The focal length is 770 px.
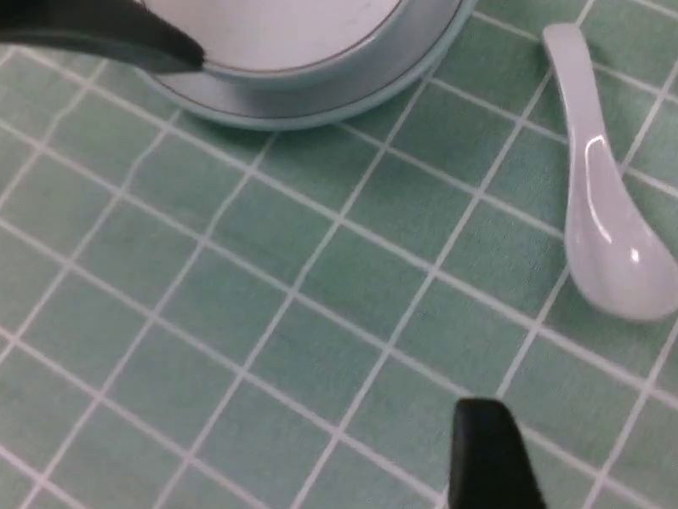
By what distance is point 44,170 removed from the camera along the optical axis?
0.367 m

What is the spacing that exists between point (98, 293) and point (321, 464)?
12.5 cm

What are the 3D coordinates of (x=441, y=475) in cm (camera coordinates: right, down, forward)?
(4.1, 8.8, 30.8)

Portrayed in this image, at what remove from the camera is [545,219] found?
335 millimetres

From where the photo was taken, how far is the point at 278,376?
0.325m

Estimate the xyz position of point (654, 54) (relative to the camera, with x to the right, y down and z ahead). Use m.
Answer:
(0.144, -0.091, 0.353)

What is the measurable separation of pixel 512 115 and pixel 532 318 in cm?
9.5

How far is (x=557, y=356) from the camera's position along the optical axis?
1.040 ft

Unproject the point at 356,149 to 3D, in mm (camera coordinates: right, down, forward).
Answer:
(8, -48, 354)

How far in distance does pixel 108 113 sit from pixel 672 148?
0.854ft

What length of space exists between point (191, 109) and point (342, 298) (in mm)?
109

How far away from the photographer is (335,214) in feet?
1.132

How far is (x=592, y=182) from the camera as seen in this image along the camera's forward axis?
0.326m

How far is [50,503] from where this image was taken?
1.044 feet

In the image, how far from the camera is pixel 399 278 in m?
0.333

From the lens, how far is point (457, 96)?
0.357 meters

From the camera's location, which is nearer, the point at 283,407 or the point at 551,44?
the point at 283,407

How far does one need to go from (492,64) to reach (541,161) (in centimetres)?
5.4

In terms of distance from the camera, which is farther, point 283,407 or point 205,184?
point 205,184

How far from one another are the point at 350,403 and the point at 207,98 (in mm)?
149

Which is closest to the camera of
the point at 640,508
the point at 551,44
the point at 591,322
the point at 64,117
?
the point at 640,508

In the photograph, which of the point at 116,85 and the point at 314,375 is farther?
the point at 116,85

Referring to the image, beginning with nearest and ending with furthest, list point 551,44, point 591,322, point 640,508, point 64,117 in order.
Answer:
point 640,508
point 591,322
point 551,44
point 64,117
